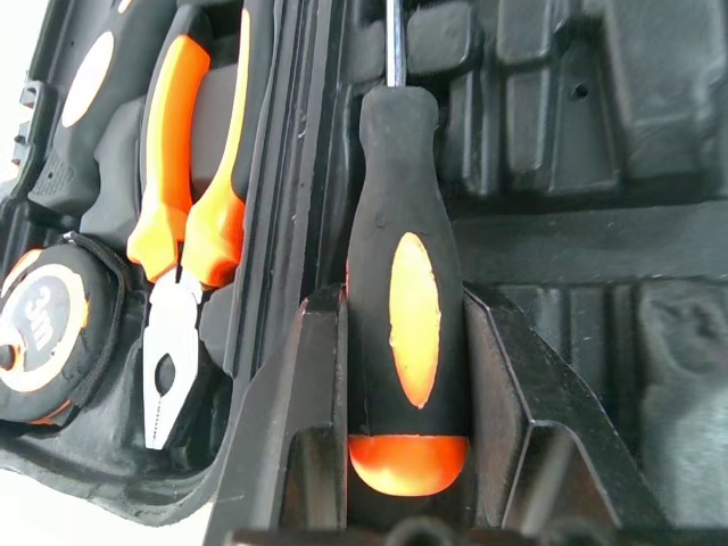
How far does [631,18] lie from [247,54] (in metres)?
0.098

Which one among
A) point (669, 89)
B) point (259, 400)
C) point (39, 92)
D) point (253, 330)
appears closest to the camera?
point (259, 400)

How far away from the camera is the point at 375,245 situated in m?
0.082

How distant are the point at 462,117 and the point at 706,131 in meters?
0.047

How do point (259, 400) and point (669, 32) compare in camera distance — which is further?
point (669, 32)

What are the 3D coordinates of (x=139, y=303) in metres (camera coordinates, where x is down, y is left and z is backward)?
(0.008, 0.067, -0.135)

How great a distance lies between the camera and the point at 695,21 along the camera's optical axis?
8.4 cm

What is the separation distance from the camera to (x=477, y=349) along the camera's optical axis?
0.245 feet

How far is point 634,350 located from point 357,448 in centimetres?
5.4

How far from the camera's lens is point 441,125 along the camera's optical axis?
10.7cm

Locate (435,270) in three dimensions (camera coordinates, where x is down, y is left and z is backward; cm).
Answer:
(-0.1, -1.3, -8.0)

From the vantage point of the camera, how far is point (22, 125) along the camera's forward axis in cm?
17.5

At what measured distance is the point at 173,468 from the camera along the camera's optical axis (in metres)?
0.121

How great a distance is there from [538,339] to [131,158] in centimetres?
13.5

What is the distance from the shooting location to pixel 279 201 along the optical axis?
113mm

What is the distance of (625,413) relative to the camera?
0.080 meters

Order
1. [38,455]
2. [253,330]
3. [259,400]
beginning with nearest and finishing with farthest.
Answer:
[259,400] → [253,330] → [38,455]

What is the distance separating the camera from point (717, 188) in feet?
0.279

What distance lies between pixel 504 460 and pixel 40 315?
0.147 metres

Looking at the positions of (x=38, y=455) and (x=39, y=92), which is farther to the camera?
(x=39, y=92)

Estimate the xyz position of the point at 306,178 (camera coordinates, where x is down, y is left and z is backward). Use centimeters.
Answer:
(-2.4, 1.3, -11.0)

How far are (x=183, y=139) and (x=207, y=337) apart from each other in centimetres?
6.4
